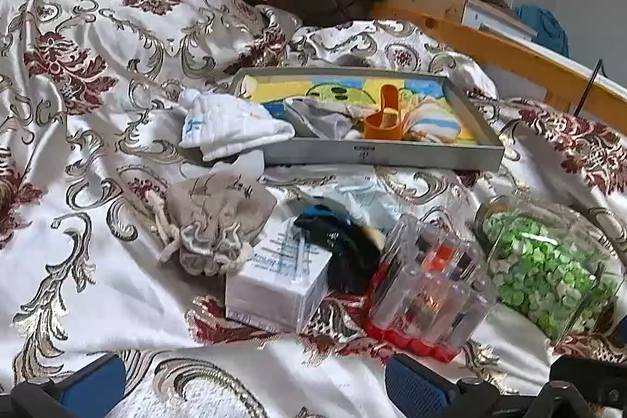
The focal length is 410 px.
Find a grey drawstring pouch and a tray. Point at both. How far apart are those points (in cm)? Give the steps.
Grey drawstring pouch: at (216, 224), depth ~ 24.1 cm
Tray: at (380, 154), depth ~ 41.1 cm
Difference in the image plane ~ 18.3 cm
Depth difference = 41.1 - 24.1 = 17.0 cm
Straight-line distance = sqrt(difference in the image plane**2 + depth difference**2) = sqrt(18.3**2 + 17.0**2) = 25.0 cm
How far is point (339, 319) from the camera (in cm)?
26.4
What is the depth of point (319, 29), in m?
0.737
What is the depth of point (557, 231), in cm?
28.7
